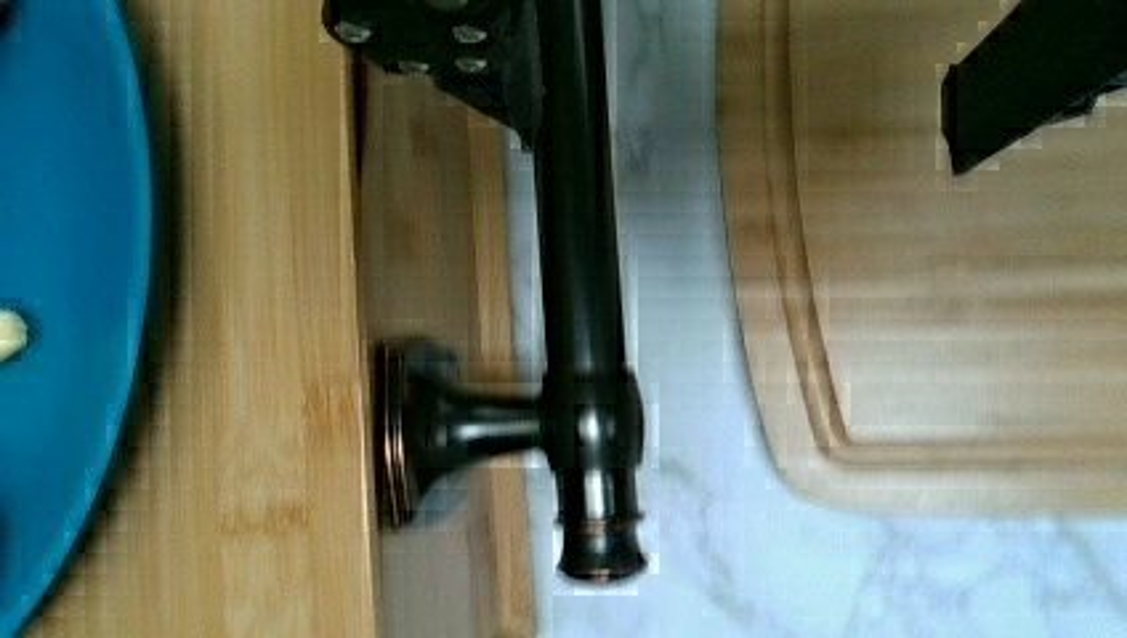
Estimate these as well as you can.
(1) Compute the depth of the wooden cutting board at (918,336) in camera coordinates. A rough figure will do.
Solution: About 26 cm.
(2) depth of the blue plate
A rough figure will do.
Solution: Somewhere near 19 cm.
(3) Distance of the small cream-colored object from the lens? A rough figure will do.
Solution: It's roughly 19 cm from the lens.
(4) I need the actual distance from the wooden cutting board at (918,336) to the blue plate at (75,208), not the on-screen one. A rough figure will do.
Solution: It comes to 24 cm.
